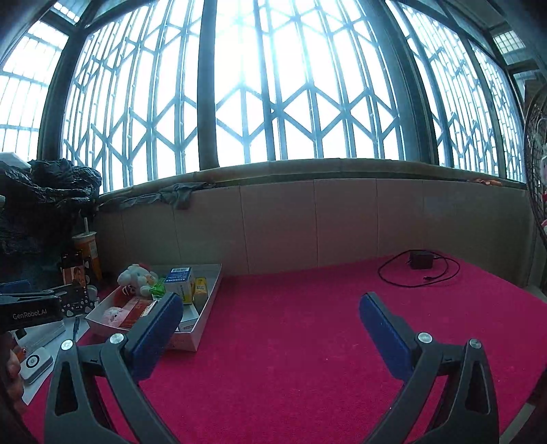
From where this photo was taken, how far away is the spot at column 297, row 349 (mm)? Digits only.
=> 286
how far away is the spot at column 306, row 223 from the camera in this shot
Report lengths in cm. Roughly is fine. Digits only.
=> 57
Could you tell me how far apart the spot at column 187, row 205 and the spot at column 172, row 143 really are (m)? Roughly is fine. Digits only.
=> 0.38
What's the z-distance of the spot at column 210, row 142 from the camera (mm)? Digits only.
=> 631
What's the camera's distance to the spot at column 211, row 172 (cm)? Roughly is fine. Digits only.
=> 56
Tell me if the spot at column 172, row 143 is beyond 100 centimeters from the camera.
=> no
